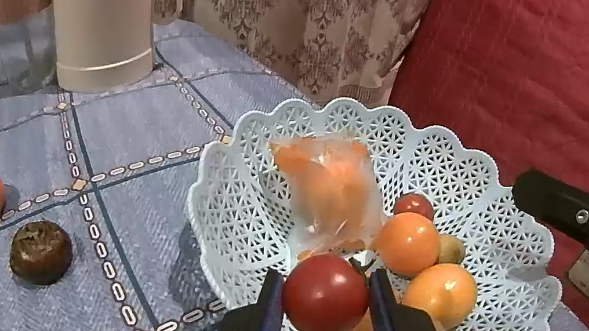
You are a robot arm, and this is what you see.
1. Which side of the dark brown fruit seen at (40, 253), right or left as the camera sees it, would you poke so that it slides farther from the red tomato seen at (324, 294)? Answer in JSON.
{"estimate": "right"}
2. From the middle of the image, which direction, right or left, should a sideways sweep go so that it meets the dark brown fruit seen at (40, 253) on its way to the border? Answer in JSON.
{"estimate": "left"}
